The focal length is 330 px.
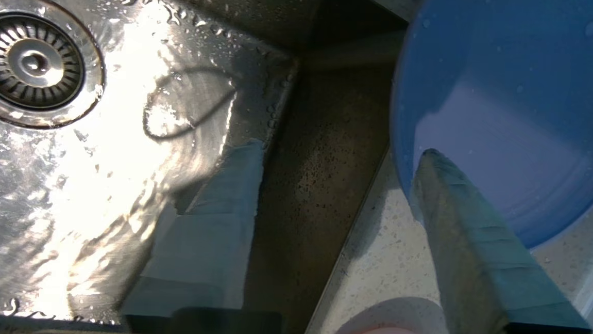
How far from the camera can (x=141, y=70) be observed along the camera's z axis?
35.1 cm

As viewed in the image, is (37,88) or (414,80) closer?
(414,80)

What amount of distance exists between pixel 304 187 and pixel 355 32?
139 millimetres

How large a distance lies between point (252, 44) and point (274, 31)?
0.111 feet

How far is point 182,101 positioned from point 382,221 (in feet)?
0.853

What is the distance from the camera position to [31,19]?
31.7 centimetres

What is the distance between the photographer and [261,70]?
386 mm

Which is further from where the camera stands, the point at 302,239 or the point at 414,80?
the point at 302,239

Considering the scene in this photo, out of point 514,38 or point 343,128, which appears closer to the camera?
point 514,38

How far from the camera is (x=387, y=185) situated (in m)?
0.213

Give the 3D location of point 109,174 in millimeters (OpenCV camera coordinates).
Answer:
(-202, 8, 366)

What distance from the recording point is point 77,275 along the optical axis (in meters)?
0.378

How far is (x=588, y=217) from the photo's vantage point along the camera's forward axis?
9.14 inches

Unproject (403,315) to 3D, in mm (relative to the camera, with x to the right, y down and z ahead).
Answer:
(77, 107, 236)

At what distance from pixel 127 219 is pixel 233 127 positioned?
6.23 inches

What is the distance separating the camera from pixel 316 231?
269 mm

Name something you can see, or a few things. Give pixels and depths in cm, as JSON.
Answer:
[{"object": "lilac plate", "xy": [518, 91], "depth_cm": 19.5}, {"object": "speckled counter", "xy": [389, 256], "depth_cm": 22.2}]

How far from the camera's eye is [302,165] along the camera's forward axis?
1.073 feet
